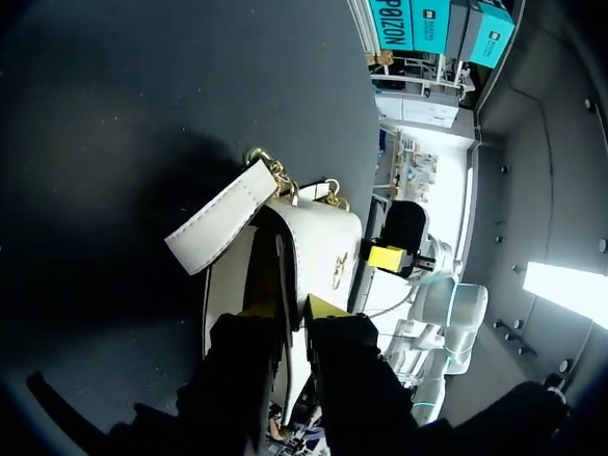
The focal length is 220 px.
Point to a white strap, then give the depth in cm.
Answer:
(217,226), 7.6 cm

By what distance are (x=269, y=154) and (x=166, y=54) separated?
3.95 inches

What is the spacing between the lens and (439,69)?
2.126 meters

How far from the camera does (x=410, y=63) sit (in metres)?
2.443

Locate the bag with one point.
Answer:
(314, 246)

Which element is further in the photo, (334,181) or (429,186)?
(429,186)

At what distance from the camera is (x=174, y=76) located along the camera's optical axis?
0.219 feet

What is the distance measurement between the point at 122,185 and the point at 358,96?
432 mm

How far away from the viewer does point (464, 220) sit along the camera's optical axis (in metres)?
3.731

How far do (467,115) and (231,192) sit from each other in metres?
5.186

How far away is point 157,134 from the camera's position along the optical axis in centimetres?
7.1

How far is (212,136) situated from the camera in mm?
99

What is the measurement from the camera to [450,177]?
13.176 feet

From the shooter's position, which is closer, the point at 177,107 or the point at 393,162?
the point at 177,107

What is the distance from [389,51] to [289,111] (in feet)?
3.147

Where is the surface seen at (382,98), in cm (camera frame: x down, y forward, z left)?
(-234.6, 332.8, -147.6)

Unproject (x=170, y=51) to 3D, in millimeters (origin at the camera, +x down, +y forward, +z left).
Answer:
(-77, 59, 58)

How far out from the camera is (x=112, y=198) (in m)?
0.059
